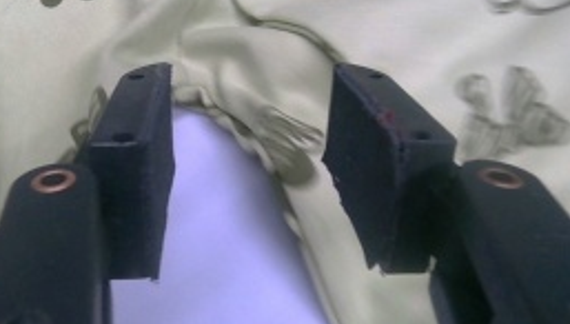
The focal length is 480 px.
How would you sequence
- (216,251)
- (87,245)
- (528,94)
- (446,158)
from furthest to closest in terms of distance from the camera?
(528,94)
(216,251)
(446,158)
(87,245)

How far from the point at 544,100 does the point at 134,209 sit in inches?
6.59

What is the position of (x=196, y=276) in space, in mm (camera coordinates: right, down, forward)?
(-27, 34, 143)

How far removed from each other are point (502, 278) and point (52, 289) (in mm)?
55

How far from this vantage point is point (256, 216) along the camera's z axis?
15.2 centimetres

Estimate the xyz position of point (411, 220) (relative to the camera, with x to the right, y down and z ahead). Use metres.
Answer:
(0.021, 0.010, 0.087)

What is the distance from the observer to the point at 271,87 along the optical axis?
0.491 feet

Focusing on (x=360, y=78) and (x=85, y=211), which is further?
(x=360, y=78)

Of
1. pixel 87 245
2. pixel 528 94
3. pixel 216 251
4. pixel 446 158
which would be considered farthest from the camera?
pixel 528 94

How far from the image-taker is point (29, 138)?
0.14m

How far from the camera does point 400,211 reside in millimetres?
86

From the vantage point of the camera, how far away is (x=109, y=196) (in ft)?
0.26

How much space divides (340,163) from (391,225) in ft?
0.08

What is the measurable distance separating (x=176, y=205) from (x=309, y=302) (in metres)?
0.05

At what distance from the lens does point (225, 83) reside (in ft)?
0.51

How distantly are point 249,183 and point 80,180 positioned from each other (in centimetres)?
8.4

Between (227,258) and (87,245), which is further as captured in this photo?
(227,258)

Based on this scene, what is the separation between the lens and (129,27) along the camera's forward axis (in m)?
0.15

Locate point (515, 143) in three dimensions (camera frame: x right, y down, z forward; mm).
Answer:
(81, -7, 181)

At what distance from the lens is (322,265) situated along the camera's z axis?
148 mm

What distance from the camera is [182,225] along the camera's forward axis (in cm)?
14.6

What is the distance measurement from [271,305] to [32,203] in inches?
3.64
